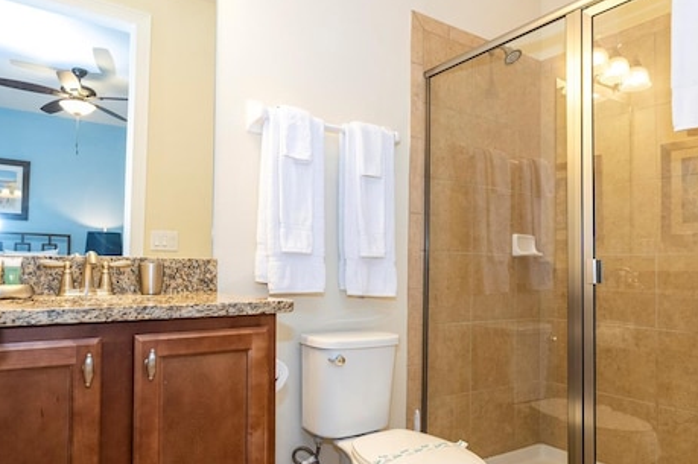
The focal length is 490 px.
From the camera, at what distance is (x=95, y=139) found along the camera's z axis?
60.3 inches

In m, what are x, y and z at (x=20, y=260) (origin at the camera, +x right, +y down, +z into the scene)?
(-0.97, 0.09, 1.36)

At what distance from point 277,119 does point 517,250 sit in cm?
125

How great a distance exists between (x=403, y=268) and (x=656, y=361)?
1.11m

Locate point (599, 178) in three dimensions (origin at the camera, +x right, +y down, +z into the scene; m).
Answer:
(0.95, -0.20, 1.94)

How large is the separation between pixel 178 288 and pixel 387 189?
94 cm

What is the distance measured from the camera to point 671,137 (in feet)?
6.66

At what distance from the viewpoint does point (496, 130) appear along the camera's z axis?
238cm

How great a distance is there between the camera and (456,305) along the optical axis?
7.61 feet

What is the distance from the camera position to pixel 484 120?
239 cm

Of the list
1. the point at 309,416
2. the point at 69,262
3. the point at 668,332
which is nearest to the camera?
the point at 69,262

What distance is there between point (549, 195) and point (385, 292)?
805mm

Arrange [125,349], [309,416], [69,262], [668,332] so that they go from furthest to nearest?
1. [668,332]
2. [309,416]
3. [69,262]
4. [125,349]

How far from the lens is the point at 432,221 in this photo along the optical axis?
2345 mm

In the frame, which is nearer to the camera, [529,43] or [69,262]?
[69,262]

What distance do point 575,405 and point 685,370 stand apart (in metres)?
0.56

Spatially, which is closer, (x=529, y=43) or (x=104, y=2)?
(x=104, y=2)

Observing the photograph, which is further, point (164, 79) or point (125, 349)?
point (164, 79)

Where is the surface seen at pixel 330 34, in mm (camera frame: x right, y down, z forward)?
(-81, -828, 2084)

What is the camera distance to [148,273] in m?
1.52

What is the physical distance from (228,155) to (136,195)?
369mm

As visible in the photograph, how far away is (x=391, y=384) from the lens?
1.94 meters
